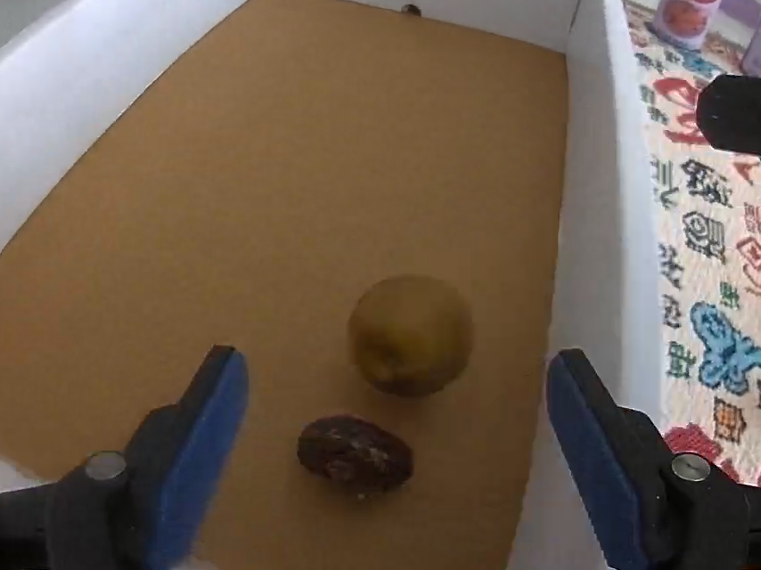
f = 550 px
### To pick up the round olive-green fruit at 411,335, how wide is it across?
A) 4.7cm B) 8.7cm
A)

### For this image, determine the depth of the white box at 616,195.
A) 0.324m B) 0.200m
B)

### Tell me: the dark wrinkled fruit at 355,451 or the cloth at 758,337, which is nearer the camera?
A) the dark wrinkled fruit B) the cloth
A)

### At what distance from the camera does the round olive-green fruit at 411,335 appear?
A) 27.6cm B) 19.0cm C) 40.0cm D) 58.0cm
B)

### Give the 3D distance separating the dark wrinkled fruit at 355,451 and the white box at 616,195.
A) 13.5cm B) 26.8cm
A)

